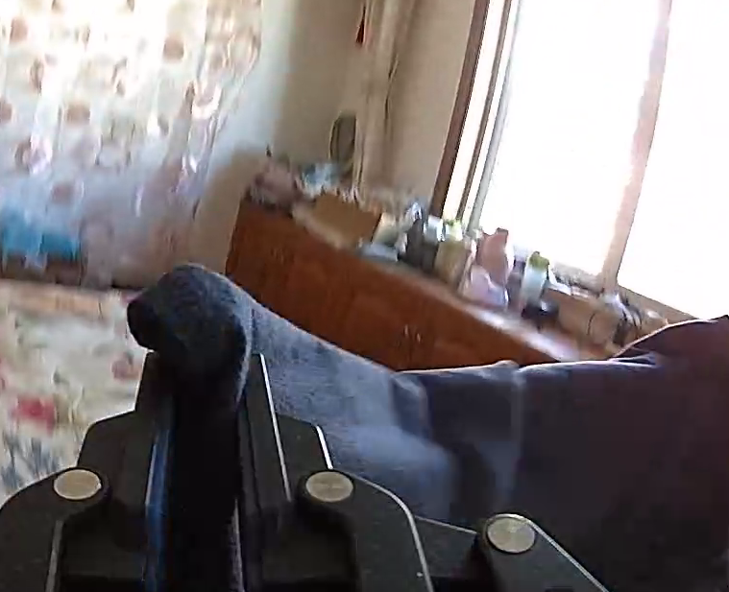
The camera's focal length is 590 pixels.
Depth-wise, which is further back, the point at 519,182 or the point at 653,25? point at 519,182
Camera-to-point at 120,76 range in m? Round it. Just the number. 2.0
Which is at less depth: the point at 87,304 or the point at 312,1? point at 87,304
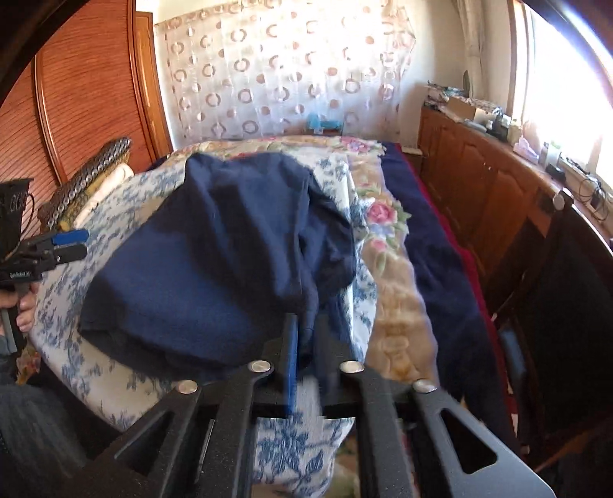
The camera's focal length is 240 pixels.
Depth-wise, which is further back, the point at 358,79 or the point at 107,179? point at 358,79
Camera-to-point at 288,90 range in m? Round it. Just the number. 1.6
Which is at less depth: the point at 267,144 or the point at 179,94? point at 267,144
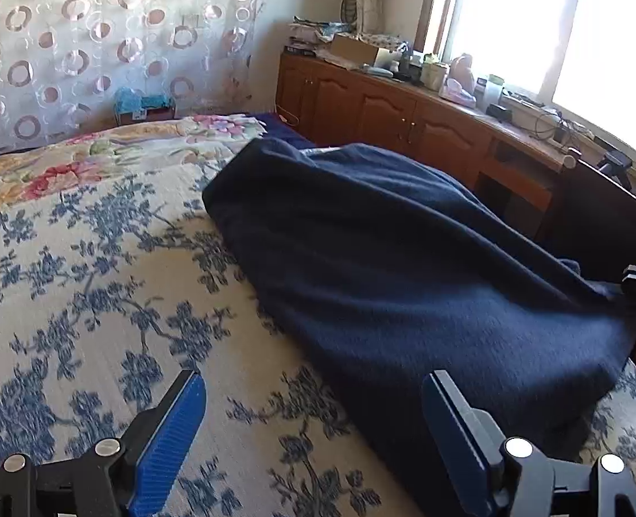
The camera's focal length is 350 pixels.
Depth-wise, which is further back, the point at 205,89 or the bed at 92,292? point at 205,89
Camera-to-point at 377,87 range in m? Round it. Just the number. 1.5
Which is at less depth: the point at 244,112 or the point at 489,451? point at 489,451
